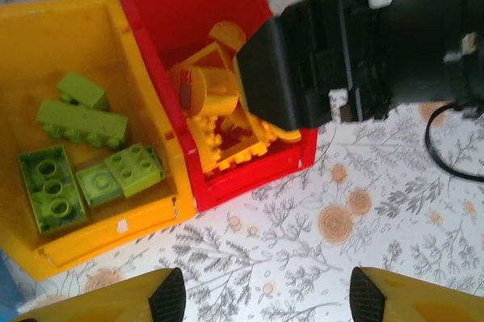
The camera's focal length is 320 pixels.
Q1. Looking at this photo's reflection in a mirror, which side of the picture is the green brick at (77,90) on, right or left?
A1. right

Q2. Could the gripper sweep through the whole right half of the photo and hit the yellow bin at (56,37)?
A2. no

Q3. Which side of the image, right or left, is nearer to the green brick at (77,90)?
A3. left

